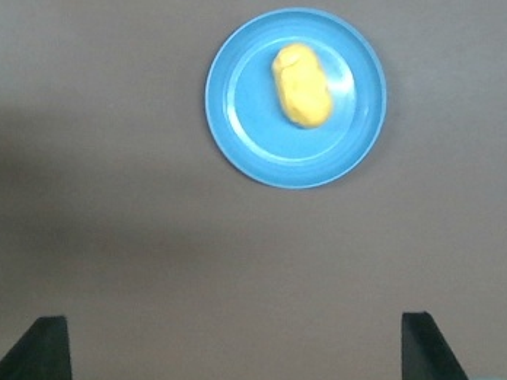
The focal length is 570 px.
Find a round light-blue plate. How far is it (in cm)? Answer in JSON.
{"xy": [274, 152], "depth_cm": 63.3}
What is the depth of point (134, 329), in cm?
64.8
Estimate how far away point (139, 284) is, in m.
0.647
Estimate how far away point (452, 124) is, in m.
0.636
